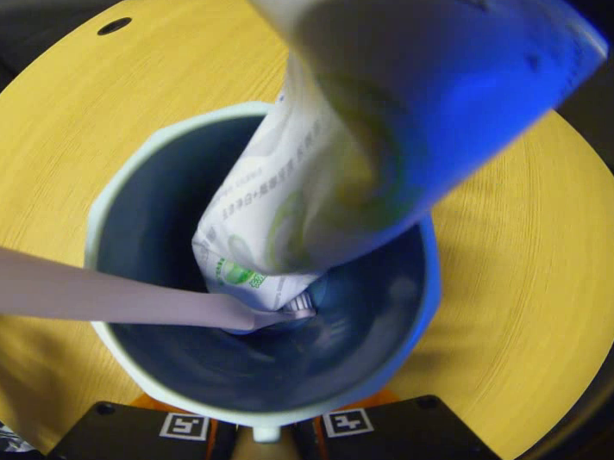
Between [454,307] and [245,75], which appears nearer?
[454,307]

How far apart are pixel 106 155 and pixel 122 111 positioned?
0.05 meters

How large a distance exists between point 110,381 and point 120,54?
0.35m

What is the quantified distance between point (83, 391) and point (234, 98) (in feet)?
0.87

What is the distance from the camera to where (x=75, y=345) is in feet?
0.38

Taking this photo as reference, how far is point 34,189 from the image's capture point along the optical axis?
0.14 m

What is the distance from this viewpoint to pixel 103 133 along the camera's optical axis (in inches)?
6.30

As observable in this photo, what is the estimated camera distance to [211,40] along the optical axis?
0.20 meters

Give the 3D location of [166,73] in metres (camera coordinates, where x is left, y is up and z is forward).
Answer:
(0.116, 0.158, 0.182)

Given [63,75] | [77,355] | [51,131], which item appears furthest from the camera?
[63,75]

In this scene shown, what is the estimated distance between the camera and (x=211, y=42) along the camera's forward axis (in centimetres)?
19.9

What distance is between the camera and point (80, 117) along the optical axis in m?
0.16

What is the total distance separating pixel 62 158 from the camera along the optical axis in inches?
5.92

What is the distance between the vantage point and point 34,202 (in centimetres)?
13.8

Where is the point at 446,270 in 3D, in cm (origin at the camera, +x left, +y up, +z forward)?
(-9.0, -2.9, 15.9)

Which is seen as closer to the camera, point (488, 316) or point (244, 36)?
point (488, 316)

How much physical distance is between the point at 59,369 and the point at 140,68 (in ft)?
0.99

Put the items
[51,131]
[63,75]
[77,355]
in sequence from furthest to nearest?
[63,75] → [51,131] → [77,355]

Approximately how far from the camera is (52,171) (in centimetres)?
14.6

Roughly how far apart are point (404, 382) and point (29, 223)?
0.971ft

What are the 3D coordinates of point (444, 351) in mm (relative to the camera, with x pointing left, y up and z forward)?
(-90, -86, 143)

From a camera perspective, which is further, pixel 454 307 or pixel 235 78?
pixel 235 78
